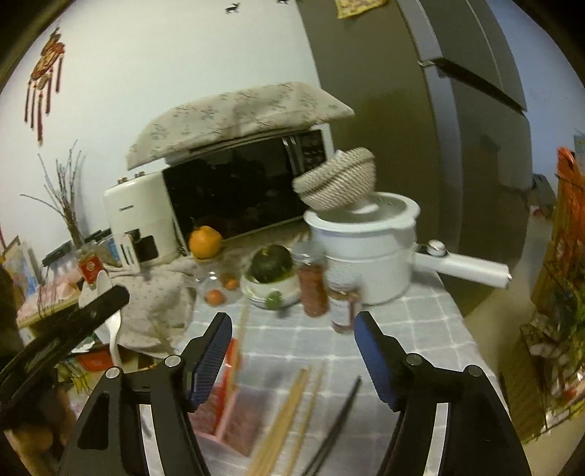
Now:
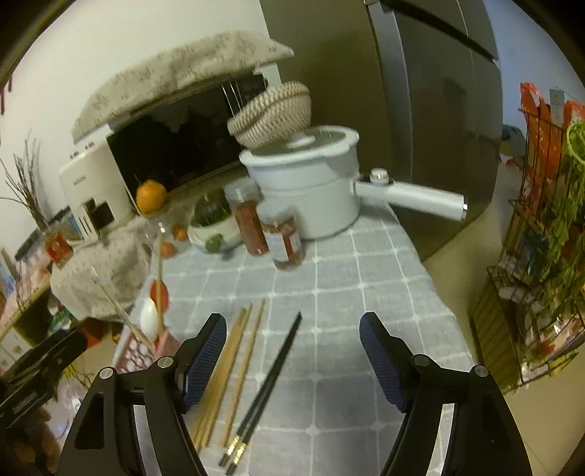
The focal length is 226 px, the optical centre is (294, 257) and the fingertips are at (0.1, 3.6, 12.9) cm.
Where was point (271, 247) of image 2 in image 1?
[334, 312]
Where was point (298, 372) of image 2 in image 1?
[357, 430]
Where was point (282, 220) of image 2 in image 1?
[349, 289]
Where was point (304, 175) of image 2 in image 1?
[371, 245]
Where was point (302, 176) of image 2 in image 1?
[369, 246]
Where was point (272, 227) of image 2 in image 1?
[339, 293]
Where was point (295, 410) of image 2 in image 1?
[354, 465]
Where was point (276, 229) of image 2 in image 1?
[343, 296]
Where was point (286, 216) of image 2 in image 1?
[354, 284]
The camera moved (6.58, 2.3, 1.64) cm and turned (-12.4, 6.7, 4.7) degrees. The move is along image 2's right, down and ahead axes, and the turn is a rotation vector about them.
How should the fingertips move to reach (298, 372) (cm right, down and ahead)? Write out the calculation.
In image 1: (357, 430)
Lens distortion: too large to triangulate
Depth by eye ≈ 25.8 cm
Right of the camera ≈ 0.5 cm
Down from the camera ≈ 14.5 cm
Offset = (right, down, depth) − fingertips = (0.5, 14.5, 25.8) − (0.1, 3.6, 12.9) = (0.4, 10.9, 12.9) cm
If I closed now, would that point be between the fingertips? no
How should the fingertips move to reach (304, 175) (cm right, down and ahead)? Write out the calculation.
In image 1: (371, 245)
Lens distortion: too large to triangulate
Depth by eye ≈ 33.8 cm
Right of the camera ≈ 1.6 cm
Down from the camera ≈ -12.8 cm
Offset = (right, down, depth) − fingertips = (1.6, -12.8, 33.8) − (0.1, 3.6, 12.9) = (1.5, -16.4, 20.9) cm
If I closed now, would that point be between the fingertips? no
